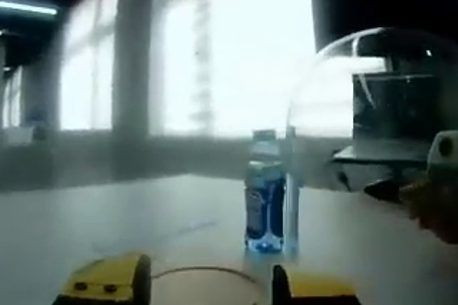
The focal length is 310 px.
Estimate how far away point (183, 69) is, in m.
2.233
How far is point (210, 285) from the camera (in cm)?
35.1
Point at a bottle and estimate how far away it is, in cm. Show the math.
Location: (266, 179)
Edge pixels: (246, 191), (283, 191)
Size in the image = 283 - 246 = 37 px
Physical size ≈ 6.2 cm
Depth = focal length * physical size / size in the image = 310 * 6.2 / 37 = 51.9 cm
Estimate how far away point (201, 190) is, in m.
1.088
